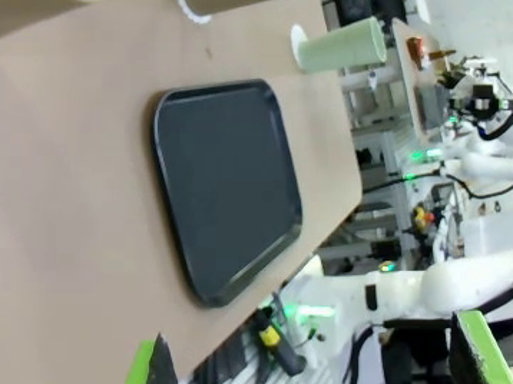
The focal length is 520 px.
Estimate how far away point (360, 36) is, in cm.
95.3
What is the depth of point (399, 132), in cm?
269.5
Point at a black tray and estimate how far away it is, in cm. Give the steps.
Location: (222, 155)
Edge pixels: (207, 87), (252, 278)
Apparent size = √((252 - 207)² + (278 - 87)²) = 196 px
Actual size ≈ 26.1 cm
Depth = focal length · actual size / apparent size = 520 · 26.1 / 196 = 69.2 cm
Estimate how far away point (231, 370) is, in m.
0.84
